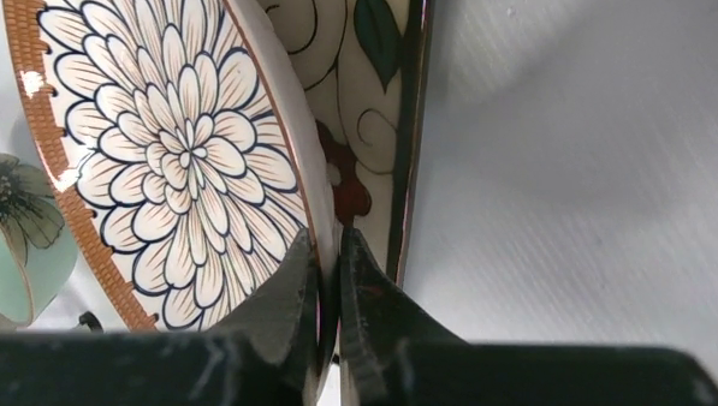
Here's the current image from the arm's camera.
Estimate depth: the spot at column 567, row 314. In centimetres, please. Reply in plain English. Measured from the camera, the spot at column 567, row 314 is 17.3 centimetres away.
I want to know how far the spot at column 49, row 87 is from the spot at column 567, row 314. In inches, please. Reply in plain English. The straight-line distance between the spot at column 49, row 87 and the spot at column 567, row 314 is 9.1 inches.
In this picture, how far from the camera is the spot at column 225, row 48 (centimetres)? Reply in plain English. The distance from the camera to the spot at column 225, row 48 is 15.9 centimetres.
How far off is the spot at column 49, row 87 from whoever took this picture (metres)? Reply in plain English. In camera coordinates, the spot at column 49, row 87 has a depth of 0.225 metres.
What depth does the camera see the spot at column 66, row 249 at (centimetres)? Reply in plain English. Along the camera's viewing axis, the spot at column 66, row 249 is 31.0 centimetres out.
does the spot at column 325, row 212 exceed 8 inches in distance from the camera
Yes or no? No.
